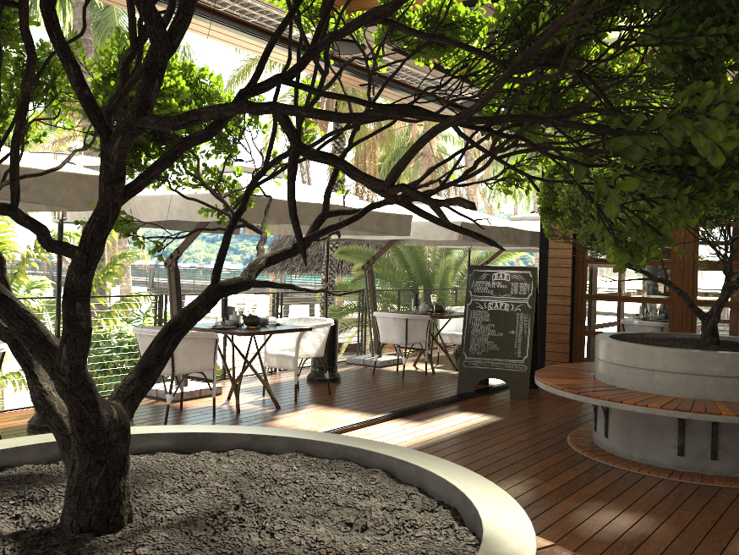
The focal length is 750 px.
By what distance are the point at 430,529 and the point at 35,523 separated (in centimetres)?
82

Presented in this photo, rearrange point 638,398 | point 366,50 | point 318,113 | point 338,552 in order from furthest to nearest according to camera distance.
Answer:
point 366,50 → point 638,398 → point 338,552 → point 318,113

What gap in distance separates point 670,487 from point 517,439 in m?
1.44

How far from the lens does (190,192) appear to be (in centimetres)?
583

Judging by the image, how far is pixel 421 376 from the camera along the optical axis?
9.23 meters

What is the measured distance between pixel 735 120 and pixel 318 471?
4.52 feet

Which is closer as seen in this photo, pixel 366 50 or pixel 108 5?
pixel 366 50

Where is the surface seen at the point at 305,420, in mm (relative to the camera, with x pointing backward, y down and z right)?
(-6532, 1241, -552)

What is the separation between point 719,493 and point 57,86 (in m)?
4.39

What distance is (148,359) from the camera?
167 centimetres

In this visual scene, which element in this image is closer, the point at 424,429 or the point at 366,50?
the point at 366,50

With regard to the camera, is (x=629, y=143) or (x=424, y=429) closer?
(x=629, y=143)

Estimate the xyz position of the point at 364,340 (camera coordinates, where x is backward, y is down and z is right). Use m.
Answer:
(-10.71, 0.90, -0.06)

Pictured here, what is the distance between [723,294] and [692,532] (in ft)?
6.39

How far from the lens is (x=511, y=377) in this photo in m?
7.92

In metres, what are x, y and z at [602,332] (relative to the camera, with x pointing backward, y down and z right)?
(-9.12, 0.67, 2.85)

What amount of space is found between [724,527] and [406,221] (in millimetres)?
4083

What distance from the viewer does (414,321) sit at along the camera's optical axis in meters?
9.05

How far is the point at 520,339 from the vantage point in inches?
315

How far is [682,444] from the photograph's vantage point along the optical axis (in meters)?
5.12

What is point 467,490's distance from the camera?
1.80 meters

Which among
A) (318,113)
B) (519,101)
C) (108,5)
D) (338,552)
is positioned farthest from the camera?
(108,5)

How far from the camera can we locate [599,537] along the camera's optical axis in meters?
3.87
